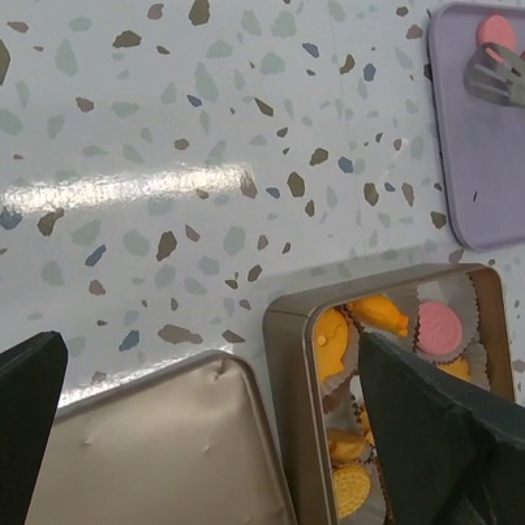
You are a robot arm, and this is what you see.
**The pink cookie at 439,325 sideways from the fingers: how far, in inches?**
6.8 right

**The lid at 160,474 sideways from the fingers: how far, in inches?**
1.6 left

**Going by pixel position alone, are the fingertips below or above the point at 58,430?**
above

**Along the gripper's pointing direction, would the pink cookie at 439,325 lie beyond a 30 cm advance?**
nope

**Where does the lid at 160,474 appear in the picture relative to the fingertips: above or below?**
below

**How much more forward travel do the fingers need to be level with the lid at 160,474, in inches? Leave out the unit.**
1.3

